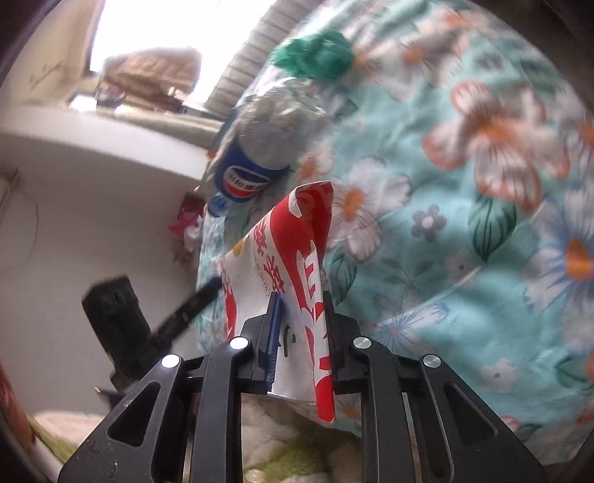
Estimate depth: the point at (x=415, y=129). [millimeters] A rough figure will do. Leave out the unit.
116
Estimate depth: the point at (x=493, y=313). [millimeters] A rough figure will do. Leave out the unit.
71
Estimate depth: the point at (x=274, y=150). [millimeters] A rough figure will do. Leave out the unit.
203
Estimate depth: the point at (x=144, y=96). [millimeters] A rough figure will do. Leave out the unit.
1278
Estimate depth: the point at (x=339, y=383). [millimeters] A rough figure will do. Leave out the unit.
66
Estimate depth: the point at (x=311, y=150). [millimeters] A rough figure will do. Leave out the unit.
198
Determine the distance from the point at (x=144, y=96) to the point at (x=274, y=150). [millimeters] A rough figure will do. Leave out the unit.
2062
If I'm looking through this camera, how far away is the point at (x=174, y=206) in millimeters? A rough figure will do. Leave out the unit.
1267
